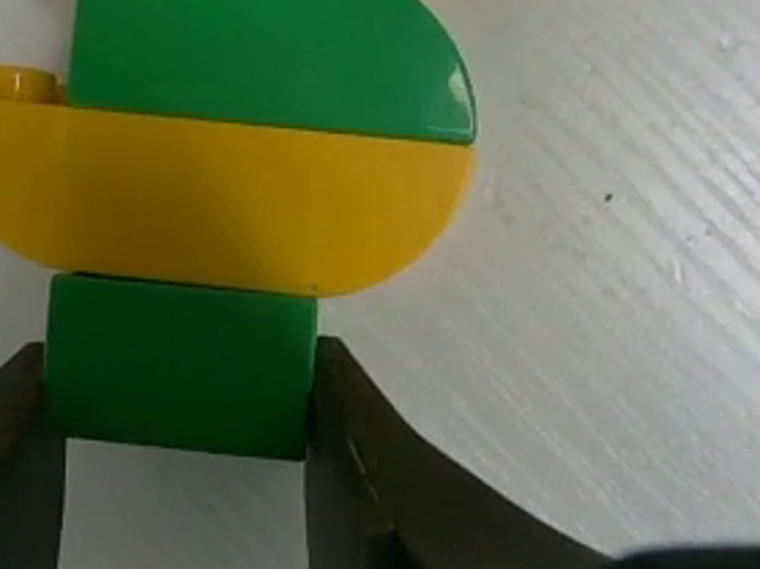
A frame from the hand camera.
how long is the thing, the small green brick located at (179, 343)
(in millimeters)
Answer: It's about 31 millimeters long.
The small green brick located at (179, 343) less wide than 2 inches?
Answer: yes
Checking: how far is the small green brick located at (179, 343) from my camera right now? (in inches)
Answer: 5.0 inches from the camera.
